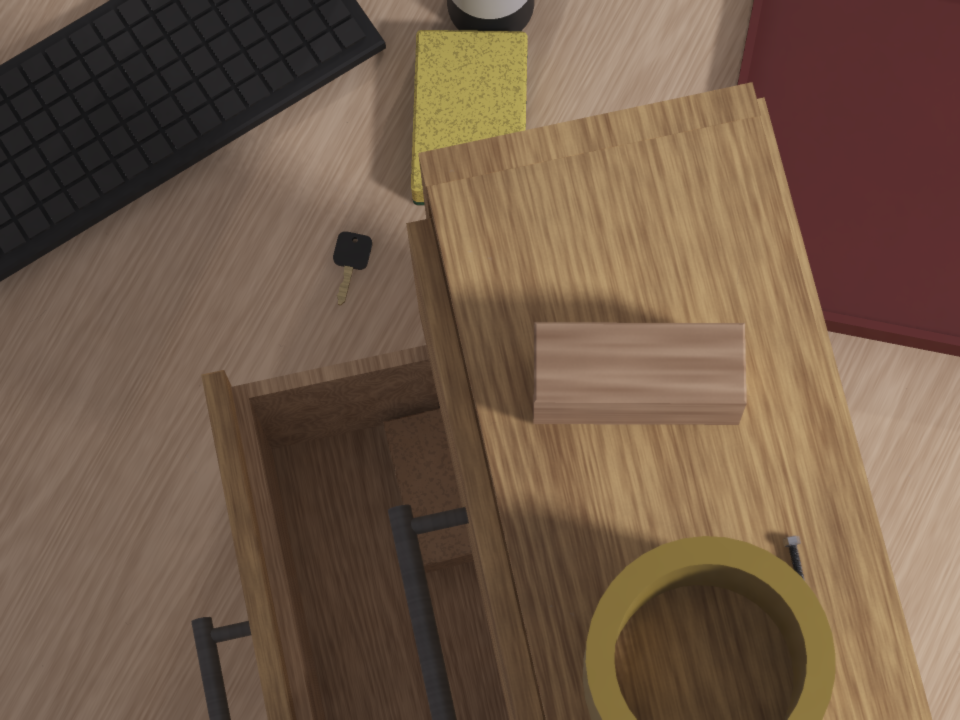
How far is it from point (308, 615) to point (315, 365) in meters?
0.27

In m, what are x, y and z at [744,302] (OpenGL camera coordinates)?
(0.114, 0.025, -1.015)

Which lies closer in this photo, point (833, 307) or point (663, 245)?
point (663, 245)

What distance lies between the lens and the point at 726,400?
96.4 centimetres

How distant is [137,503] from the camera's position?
4.981 feet

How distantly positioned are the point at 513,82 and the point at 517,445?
60.1 cm

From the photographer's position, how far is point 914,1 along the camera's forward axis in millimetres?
1600

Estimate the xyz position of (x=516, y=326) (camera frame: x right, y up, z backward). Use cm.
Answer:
(1.6, 1.4, -101.4)

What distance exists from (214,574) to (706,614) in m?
0.59

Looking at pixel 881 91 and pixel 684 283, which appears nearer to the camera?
pixel 684 283

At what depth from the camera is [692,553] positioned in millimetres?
937

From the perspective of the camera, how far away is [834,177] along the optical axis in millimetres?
1567

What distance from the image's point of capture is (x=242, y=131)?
1.58 meters

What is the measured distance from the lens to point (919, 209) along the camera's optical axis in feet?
5.12

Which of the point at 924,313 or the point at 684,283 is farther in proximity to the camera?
the point at 924,313

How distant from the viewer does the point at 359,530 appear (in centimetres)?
132.4

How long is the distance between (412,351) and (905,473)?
0.43 meters

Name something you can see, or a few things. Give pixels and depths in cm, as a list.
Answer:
- bolt [794, 553]: 98.1 cm
- key [351, 257]: 155.7 cm
